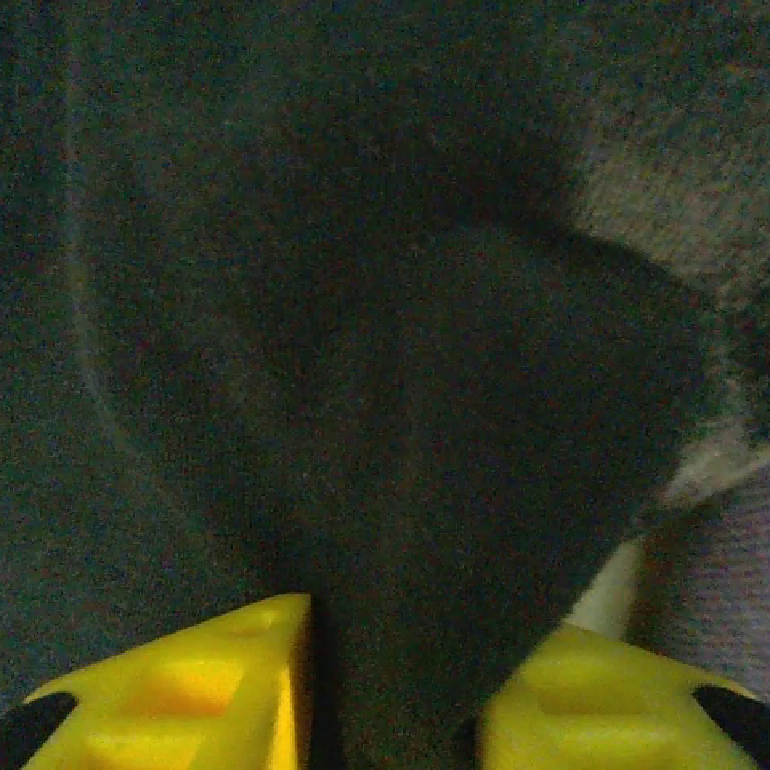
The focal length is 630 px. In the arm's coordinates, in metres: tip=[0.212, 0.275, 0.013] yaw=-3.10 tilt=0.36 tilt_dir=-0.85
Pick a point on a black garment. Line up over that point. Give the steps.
Black garment: at (429, 480)
Going straight down, the gripper lands at: (382, 625)
Offset right in the image ~ 0.009 m
Offset up in the image ~ 0.029 m
Image right, in the arm's axes = (cos(yaw), sin(yaw)) = (cos(-3.10), sin(-3.10)) = (-0.999, -0.042)
Image up, in the arm's axes = (-sin(yaw), cos(yaw)) = (0.042, -0.999)
Move = offset right * image right + offset up * image up = 0.009 * (-0.999, -0.042) + 0.029 * (0.042, -0.999) = (-0.008, -0.029) m
Target = tip + move = (0.212, 0.275) + (-0.008, -0.029) = (0.204, 0.246) m
Distance to move = sqrt((-0.008)**2 + (-0.029)**2) = 0.030 m
Lined up before moving (within 0.02 m)? 0.030 >= 0.02, so no
